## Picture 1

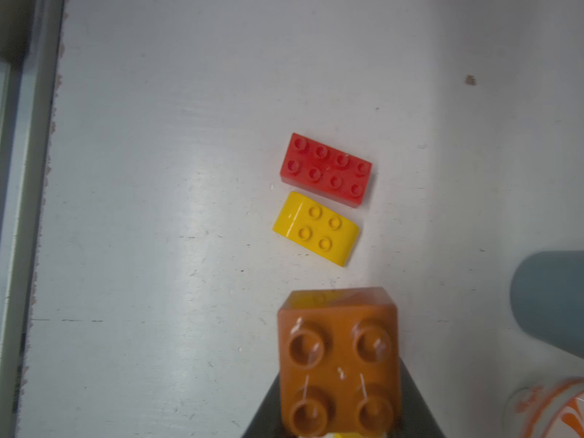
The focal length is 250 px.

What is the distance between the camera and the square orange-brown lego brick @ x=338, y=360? Roughly 2.6 inches.
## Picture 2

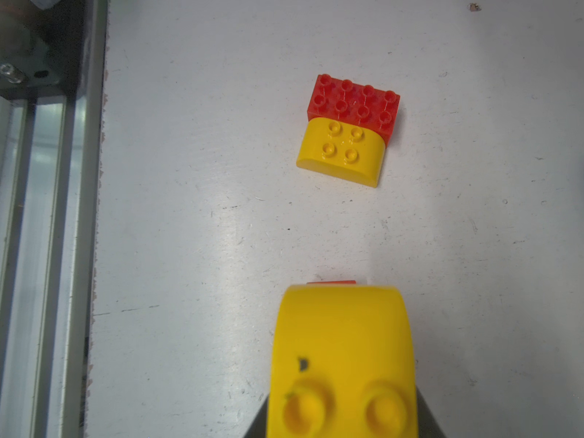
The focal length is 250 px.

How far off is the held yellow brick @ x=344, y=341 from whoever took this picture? Roughly 2.6 inches.
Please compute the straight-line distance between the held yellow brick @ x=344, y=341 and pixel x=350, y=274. Roughly 4.1 inches.
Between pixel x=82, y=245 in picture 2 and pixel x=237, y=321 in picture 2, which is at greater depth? Pixel x=82, y=245 in picture 2.
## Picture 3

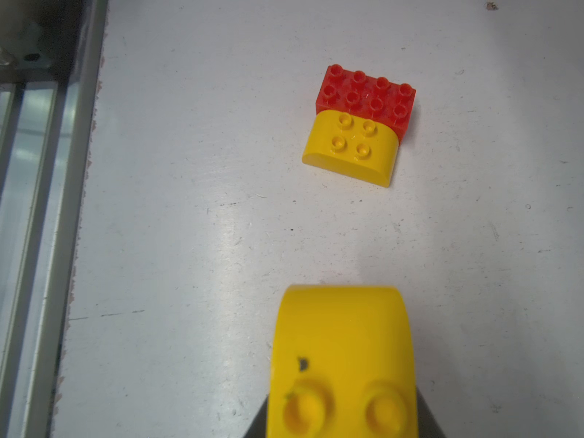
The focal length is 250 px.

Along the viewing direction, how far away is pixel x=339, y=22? Roughly 8.3 inches.
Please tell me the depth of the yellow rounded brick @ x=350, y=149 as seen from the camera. Roughly 6.2 inches.
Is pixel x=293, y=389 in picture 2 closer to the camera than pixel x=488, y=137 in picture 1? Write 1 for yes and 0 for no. 1
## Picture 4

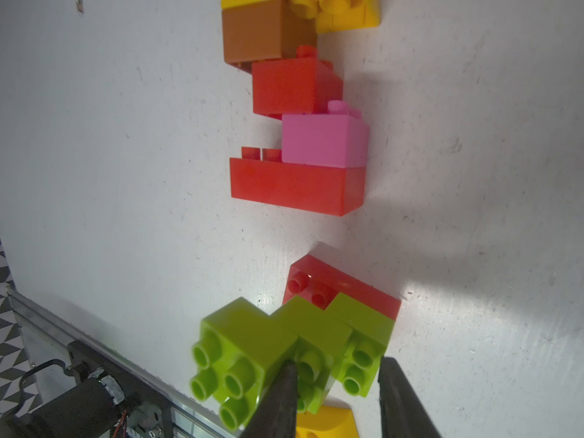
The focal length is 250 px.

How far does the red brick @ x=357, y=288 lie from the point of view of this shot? Roughly 5.0 inches.
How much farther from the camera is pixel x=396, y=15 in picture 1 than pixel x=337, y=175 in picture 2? 1.3 inches.
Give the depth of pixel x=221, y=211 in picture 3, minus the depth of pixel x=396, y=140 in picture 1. -1.2 inches.
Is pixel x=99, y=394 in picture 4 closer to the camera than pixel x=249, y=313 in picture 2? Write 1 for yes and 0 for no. 0
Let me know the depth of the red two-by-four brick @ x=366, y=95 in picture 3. Roughly 6.5 inches.
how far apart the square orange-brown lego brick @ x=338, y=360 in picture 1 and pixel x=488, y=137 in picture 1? Roughly 9.5 inches.
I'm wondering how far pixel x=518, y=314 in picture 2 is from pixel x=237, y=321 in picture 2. Roughly 7.6 inches.
